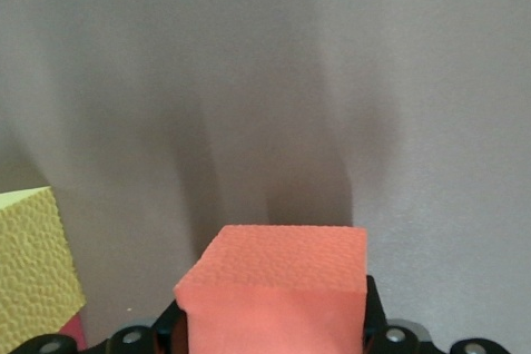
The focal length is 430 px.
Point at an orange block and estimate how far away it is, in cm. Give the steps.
Position in the image: (274, 295)
Endpoints: (188, 318), (363, 318)
Size in the image = 363 - 188 = 175 px
Actual size ≈ 5.2 cm
Depth = focal length × actual size / size in the image = 430 × 5.2 / 175 = 12.8 cm
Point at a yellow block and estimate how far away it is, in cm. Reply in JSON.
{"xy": [13, 286], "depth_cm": 16.5}
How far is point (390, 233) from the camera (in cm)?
19.3
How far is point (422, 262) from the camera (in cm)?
19.6
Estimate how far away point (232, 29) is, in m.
0.178
